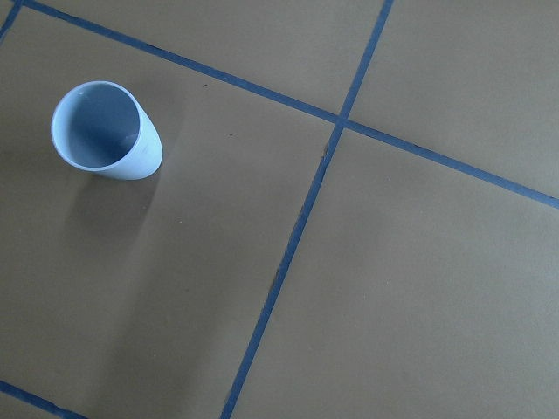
Find out if the spot at (194, 322) is farther than 61cm from the camera
Answer yes or no. no
distance camera the spot at (231, 378)
Reply in plain English. I'd say 42.0cm.
depth of the spot at (155, 273)
Reply in plain English. Approximately 43.2cm.
I need to know if the spot at (420, 154) is closer than 80cm to the camera. Answer yes or no. yes
How far into the scene is the spot at (481, 172), counting from the camera? Reply in plain English. I'd say 44.7cm.
